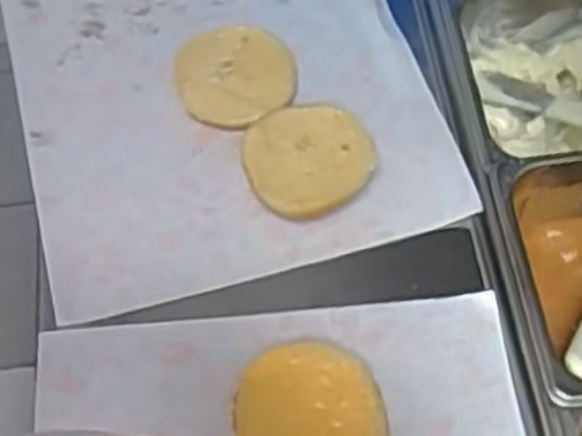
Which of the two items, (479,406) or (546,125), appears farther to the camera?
(546,125)

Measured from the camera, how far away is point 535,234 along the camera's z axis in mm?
687

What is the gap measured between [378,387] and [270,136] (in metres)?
0.190

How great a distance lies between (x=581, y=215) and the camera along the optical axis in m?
0.687

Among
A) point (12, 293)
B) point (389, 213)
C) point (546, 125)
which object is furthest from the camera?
point (12, 293)

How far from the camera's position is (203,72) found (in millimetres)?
670

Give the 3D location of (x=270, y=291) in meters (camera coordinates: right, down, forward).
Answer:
(-0.014, 0.050, 0.611)

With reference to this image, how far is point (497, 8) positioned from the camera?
717 mm

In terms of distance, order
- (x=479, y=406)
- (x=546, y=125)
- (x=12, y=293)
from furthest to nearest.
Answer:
(x=12, y=293) → (x=546, y=125) → (x=479, y=406)

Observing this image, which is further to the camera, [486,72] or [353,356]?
[486,72]

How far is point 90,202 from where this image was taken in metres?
0.640

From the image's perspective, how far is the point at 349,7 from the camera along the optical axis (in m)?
0.712

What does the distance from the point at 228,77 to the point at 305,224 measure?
0.129 meters

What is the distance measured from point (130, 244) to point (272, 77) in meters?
0.166

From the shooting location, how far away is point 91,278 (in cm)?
60.8

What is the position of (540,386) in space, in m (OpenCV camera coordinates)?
(0.153, 0.103, 0.561)

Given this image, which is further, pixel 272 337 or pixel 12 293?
pixel 12 293

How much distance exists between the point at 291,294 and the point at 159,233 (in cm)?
10.3

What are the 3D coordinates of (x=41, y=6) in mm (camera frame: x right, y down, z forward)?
(-199, -169, 702)

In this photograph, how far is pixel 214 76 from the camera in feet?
2.192

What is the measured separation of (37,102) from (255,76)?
167 millimetres

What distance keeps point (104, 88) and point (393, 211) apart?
239 mm

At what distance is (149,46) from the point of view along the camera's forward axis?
69.8 centimetres
